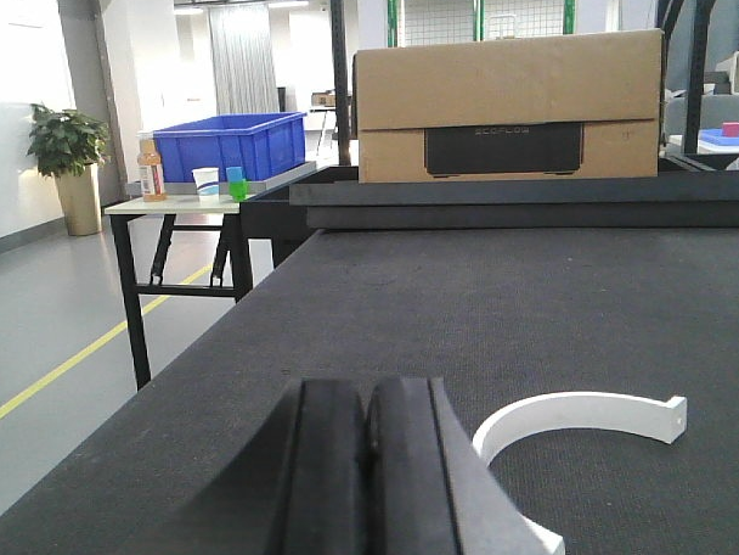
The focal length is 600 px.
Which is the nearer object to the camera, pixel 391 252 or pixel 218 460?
pixel 218 460

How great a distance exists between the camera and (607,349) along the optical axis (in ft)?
1.817

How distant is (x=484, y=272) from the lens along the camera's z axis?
0.785 meters

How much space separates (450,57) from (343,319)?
52.2cm

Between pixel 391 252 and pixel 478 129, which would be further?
pixel 478 129

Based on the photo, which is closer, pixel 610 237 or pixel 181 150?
pixel 610 237

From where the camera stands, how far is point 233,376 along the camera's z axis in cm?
54.4

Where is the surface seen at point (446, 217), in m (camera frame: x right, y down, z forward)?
(0.128, -0.102, 1.006)

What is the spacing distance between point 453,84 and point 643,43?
0.285 m

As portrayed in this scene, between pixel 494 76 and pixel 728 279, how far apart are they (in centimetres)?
45.5

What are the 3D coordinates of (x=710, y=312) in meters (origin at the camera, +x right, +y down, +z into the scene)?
(0.343, 0.034, 0.624)

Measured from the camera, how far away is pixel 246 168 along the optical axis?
1686 mm

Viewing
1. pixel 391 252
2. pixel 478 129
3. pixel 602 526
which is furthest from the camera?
pixel 478 129

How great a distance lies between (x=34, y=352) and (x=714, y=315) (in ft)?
8.233

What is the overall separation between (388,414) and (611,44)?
0.972 m

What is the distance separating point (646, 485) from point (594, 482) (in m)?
0.029

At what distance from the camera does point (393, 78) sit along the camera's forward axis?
0.981m

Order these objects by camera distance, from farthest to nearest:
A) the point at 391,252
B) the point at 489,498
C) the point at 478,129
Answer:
the point at 478,129
the point at 391,252
the point at 489,498

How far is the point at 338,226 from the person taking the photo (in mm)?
1042

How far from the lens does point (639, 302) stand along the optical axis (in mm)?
658

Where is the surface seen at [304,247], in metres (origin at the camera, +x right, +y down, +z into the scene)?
(-0.106, -0.049, 0.970)

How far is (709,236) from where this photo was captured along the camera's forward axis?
88.8 cm

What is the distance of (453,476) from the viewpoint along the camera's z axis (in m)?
0.084
